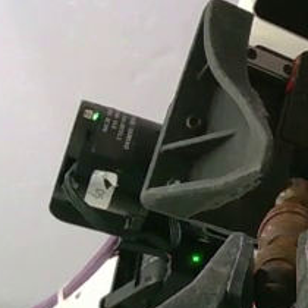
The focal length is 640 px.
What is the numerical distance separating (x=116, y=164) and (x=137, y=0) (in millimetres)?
394

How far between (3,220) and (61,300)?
0.360m

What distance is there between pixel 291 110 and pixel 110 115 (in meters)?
0.107

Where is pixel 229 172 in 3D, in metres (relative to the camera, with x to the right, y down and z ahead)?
(0.028, 0.007, 0.232)

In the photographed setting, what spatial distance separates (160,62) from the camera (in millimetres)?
730

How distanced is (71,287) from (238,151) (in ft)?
0.898

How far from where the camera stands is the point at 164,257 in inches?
15.29

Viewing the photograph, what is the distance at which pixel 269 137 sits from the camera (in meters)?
0.209

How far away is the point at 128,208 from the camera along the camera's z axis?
360mm

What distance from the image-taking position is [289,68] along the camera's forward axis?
31.3cm

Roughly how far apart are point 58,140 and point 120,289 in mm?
374

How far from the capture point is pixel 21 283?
853 mm

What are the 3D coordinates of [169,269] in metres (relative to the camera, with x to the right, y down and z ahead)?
(0.010, 0.069, 0.388)

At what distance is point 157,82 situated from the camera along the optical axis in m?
0.740

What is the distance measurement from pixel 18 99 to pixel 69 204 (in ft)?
1.311

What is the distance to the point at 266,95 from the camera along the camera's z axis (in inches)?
12.22

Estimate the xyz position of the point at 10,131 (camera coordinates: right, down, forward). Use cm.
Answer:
(-15.3, -2.5, 77.0)

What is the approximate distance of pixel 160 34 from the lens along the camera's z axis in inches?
28.29
